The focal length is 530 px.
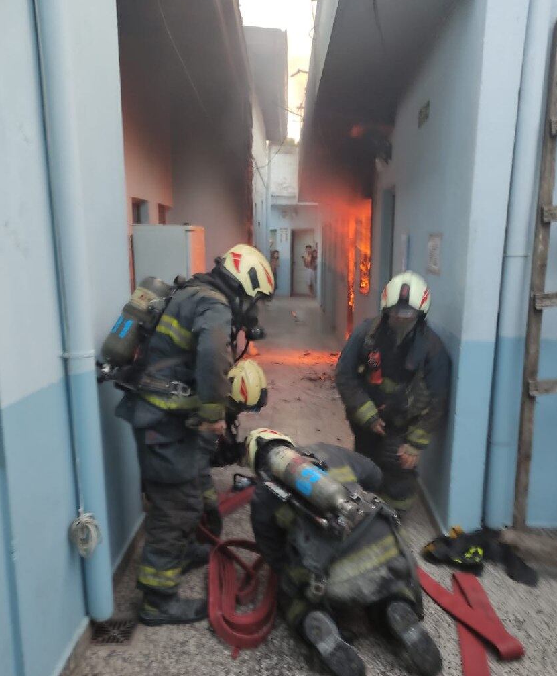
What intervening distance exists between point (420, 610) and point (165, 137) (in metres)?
6.56

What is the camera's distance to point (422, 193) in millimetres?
4394

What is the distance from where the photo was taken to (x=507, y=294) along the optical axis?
3167 mm

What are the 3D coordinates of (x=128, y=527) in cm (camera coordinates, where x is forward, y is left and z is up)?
(328, 94, -119)

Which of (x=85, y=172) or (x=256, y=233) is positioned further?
(x=256, y=233)

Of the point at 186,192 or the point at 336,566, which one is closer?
the point at 336,566

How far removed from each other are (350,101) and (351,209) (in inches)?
171

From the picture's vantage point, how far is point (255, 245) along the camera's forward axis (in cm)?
1014

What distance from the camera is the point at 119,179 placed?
3159 mm

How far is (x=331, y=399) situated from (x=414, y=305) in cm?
363

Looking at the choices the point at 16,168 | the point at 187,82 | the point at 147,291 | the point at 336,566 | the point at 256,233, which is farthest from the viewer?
the point at 256,233

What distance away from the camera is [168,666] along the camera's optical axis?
2.38m

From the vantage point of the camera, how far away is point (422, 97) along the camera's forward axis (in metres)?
4.48

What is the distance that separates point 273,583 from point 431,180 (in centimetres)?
306

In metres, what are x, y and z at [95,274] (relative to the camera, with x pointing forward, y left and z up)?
(2.78, 0.95, 0.33)

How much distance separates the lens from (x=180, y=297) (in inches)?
112

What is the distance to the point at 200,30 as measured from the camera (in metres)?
5.48

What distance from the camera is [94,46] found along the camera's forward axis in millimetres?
2806

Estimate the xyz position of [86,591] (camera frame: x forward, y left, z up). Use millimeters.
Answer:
(2502, 923, -1216)

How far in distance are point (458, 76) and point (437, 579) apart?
3.10 m

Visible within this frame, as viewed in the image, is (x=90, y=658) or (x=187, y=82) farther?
(x=187, y=82)

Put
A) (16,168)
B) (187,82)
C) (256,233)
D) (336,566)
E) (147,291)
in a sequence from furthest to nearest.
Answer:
(256,233) → (187,82) → (147,291) → (336,566) → (16,168)

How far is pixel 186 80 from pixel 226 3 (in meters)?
1.75
